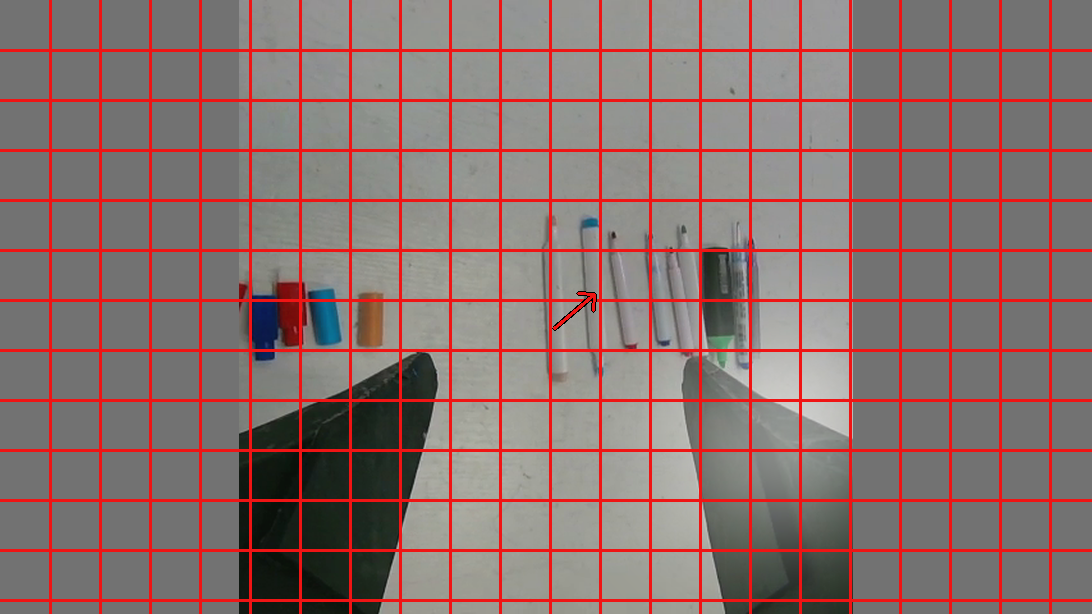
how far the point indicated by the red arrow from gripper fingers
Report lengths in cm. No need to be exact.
21

